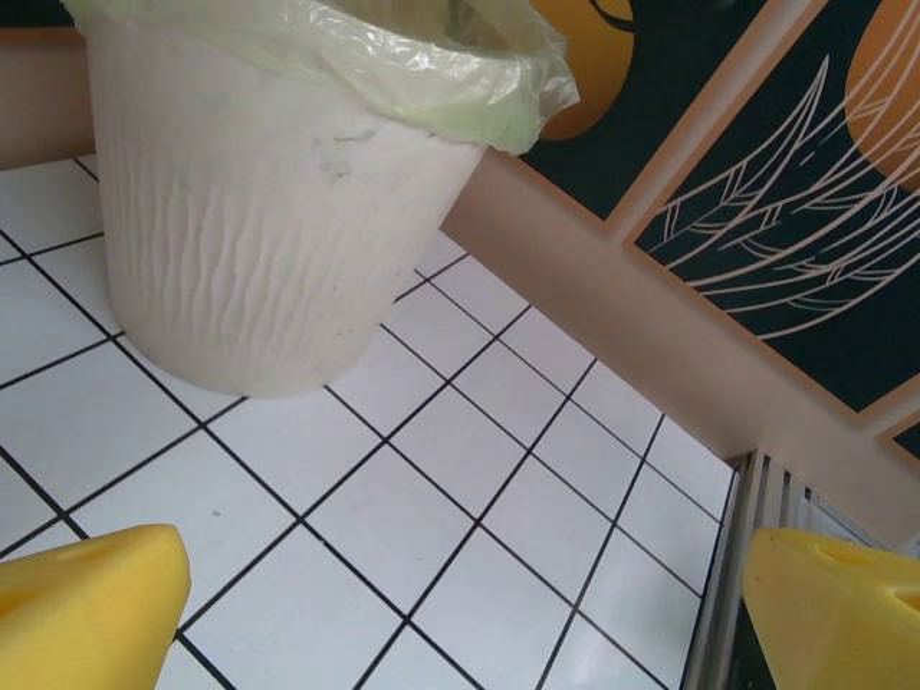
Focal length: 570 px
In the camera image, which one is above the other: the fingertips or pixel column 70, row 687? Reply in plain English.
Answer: The fingertips appear above pixel column 70, row 687 in the camera image.
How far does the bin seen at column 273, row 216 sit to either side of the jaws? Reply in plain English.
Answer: For the bin seen at column 273, row 216: 9.9 centimetres to the left.
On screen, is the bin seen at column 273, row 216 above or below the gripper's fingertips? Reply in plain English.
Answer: In the 2D image, the bin seen at column 273, row 216 is above the gripper's fingertips.
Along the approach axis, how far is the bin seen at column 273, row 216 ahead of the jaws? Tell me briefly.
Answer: Still 22.8 centimetres.
